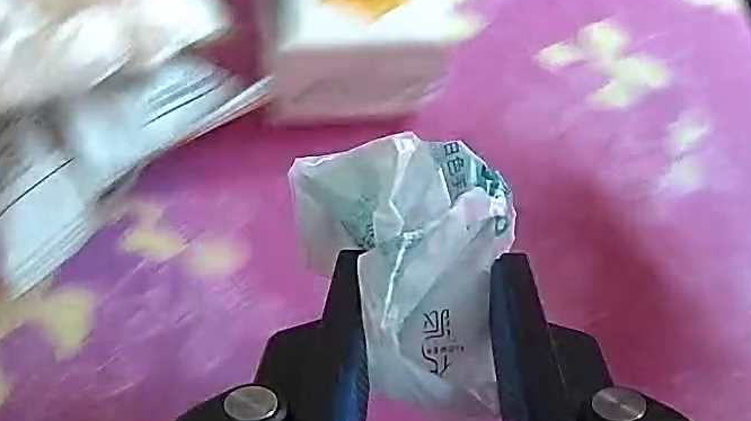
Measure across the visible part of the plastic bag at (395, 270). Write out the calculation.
True span: about 4.7 cm
Endpoints: (384, 394), (408, 133)
Span in pixels = sqrt((408 - 384)^2 + (394 - 133)^2) = 262 px
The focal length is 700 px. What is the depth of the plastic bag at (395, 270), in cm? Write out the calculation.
Distance = focal length * true span / span in pixels = 700 * 4.7 / 262 = 12.6 cm
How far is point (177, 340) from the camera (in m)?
0.159
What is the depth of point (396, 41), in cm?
18.8
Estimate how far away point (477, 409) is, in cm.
11.0
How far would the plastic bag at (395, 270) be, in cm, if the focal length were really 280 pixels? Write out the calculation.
Distance = focal length * true span / span in pixels = 280 * 4.7 / 262 = 5.0 cm
